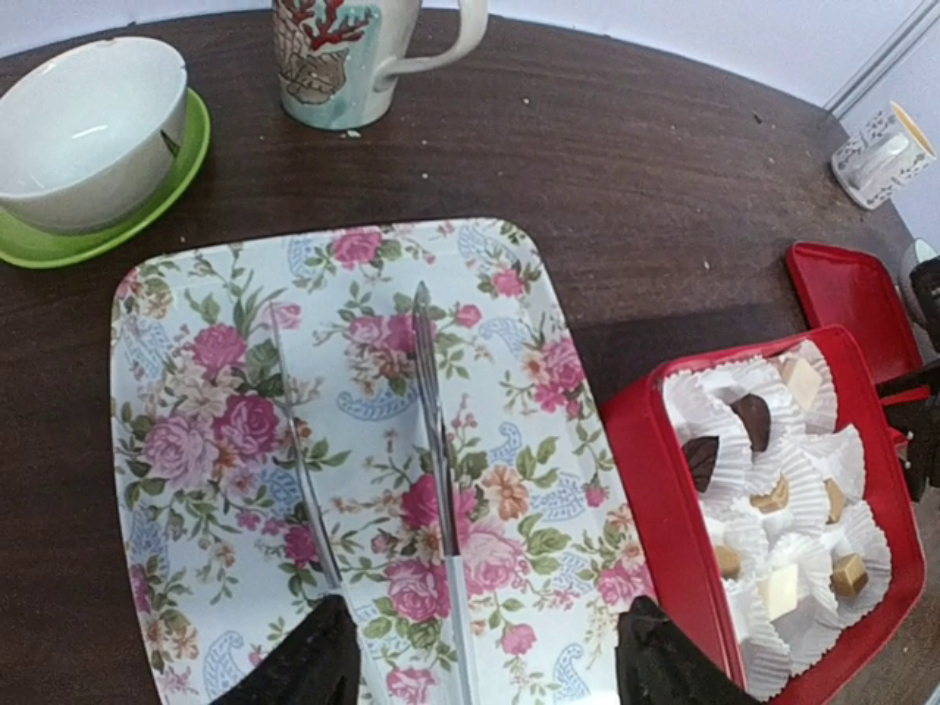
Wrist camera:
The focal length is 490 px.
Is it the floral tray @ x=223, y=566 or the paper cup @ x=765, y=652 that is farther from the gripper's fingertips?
paper cup
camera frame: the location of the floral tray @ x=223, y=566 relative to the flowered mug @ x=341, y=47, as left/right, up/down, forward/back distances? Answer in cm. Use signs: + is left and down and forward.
(+3.1, +24.5, -4.5)
